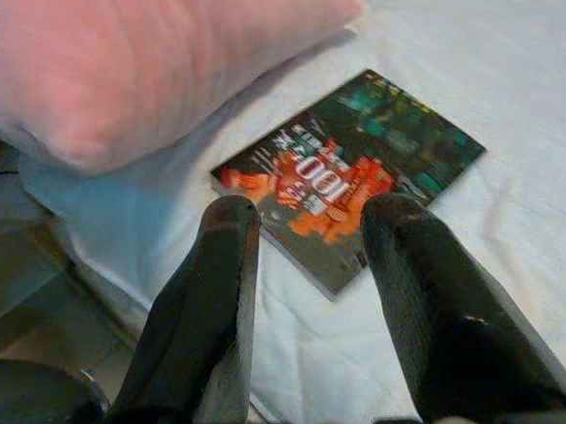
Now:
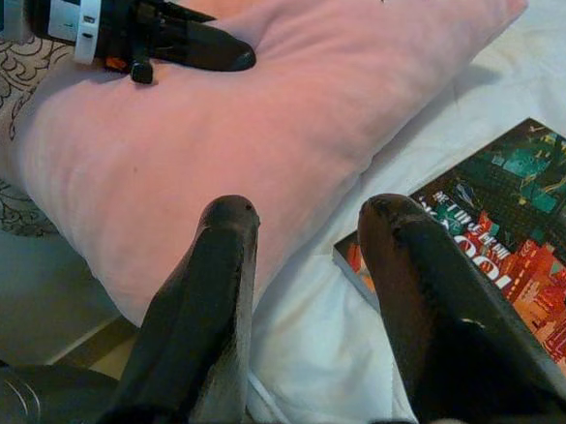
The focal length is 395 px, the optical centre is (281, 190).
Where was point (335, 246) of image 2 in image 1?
[212, 172]
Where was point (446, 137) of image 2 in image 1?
[305, 85]
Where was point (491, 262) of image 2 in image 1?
[335, 174]
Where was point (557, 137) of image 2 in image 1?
[387, 82]
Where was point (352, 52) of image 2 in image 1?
[214, 2]
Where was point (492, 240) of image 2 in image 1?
[337, 158]
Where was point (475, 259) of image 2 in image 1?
[323, 173]
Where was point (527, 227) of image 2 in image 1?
[362, 148]
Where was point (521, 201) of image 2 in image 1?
[359, 129]
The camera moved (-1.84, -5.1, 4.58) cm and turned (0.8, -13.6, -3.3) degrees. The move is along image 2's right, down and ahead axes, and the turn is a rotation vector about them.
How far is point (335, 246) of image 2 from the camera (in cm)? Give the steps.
Match in image 1: (212, 172)
Lens distortion: small
With the camera's turn undone = (212, 172) rotated by (-0.8, 13.6, 3.3) degrees = (307, 177)
Disparity in y = 177 - 246 = -69 px
Pixels from centre = 177 - 190 = -13 px
Depth = (focal length · move down - pixels from centre · move ahead) / disparity = (395 · (-5.1) - (-13) · 4.58) / (-69) = (-2014.5 - (-59.54)) / (-69) = -1954.96 / (-69) = 28.3 cm
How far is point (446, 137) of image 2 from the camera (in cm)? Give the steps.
Match in image 1: (305, 85)
Lens distortion: small
With the camera's turn undone = (305, 85) rotated by (-0.8, 13.6, 3.3) degrees = (408, 91)
Disparity in y = 91 - 137 = -46 px
Pixels from centre = 91 - 190 = -99 px
Depth = (focal length · move down - pixels from centre · move ahead) / disparity = (395 · (-5.1) - (-99) · 4.58) / (-46) = (-2014.5 - (-453.42)) / (-46) = -1561.08 / (-46) = 33.9 cm
